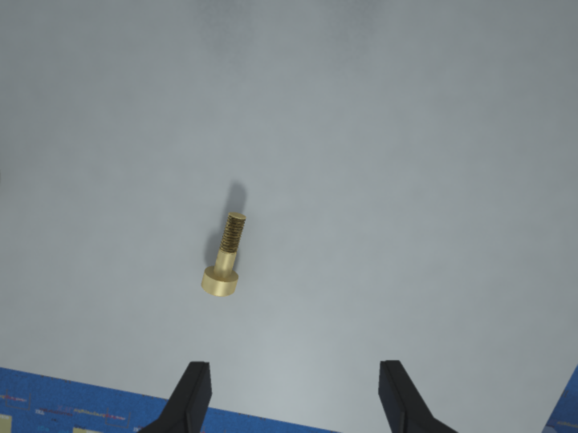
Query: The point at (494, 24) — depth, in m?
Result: 0.235 m
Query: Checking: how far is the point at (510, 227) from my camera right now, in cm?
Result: 27.2 cm
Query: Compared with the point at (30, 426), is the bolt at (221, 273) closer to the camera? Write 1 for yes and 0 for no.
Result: 1
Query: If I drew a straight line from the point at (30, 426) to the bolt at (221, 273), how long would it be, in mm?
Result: 1535 mm
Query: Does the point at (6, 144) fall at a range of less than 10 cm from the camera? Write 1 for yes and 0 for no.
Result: 0
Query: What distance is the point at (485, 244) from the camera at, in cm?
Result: 27.5 cm
